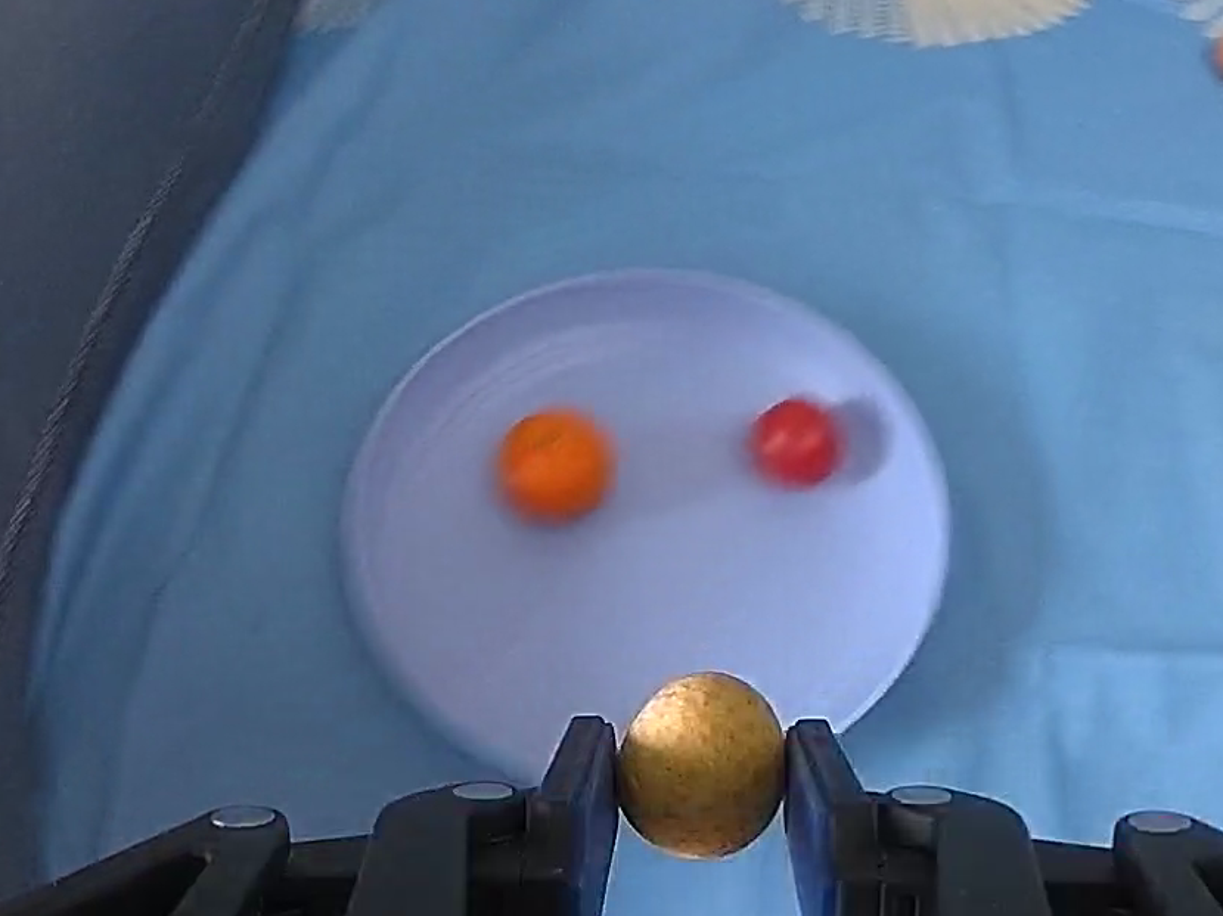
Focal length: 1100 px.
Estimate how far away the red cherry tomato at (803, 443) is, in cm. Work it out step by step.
Actual span: about 3.1 cm
Edge pixels: (751, 443), (841, 443)
Span in pixels = 841 - 751 = 90 px
Depth = focal length * actual span / span in pixels = 1100 * 3.1 / 90 = 37.9 cm
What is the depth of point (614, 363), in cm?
40.2
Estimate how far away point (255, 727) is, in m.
0.332
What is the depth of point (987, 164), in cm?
48.2
